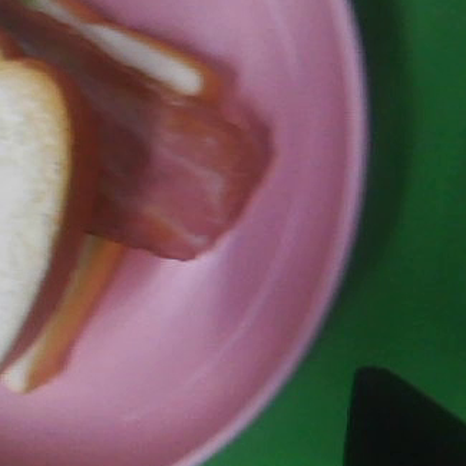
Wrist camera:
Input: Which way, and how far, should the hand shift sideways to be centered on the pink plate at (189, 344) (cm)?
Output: 1.7 cm to the right
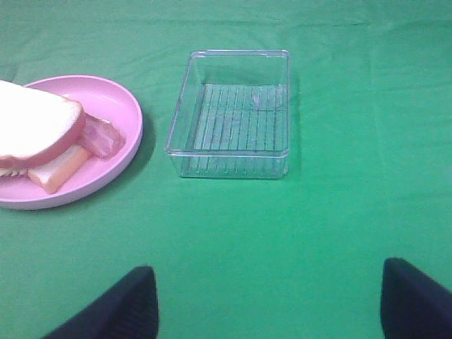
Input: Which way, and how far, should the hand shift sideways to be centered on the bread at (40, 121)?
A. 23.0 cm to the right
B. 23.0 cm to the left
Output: B. 23.0 cm to the left
